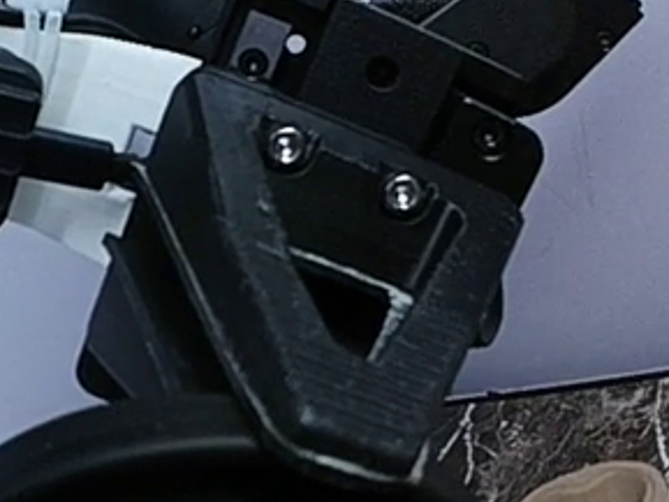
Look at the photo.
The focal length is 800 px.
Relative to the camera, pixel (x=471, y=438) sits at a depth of 659mm.
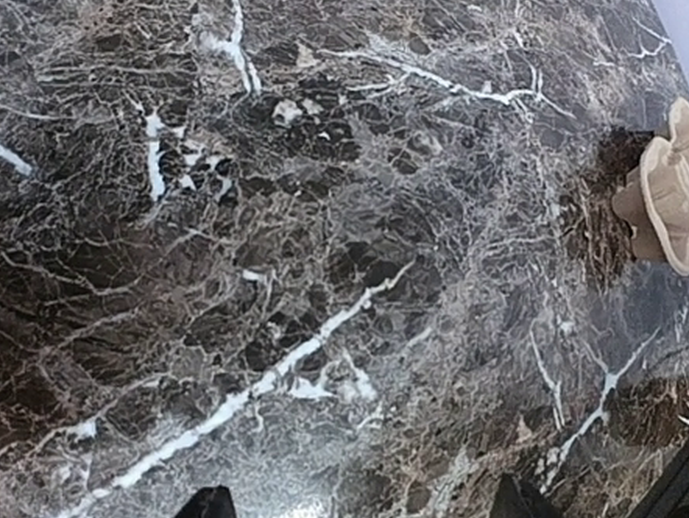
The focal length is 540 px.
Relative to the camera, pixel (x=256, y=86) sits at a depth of 246mm.
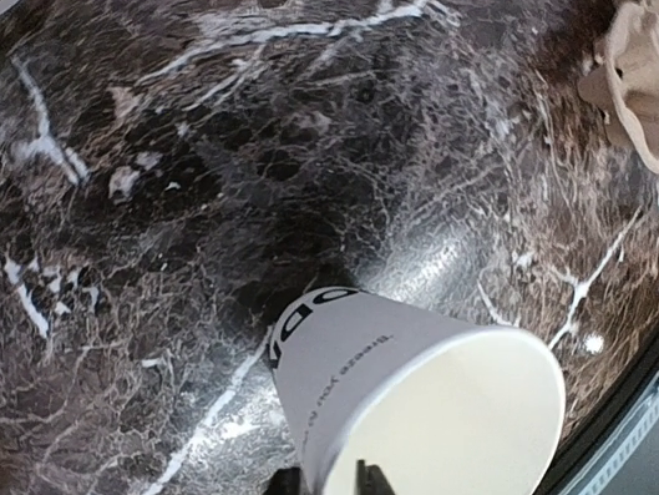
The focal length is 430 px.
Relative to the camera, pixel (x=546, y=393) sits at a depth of 121mm.
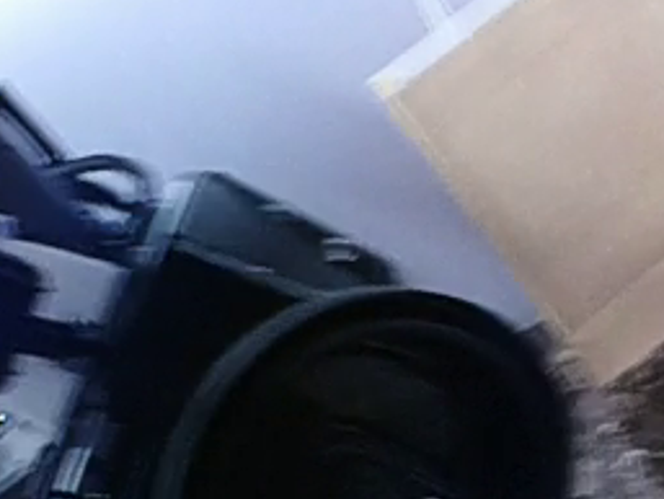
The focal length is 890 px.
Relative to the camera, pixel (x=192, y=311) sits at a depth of 225mm.
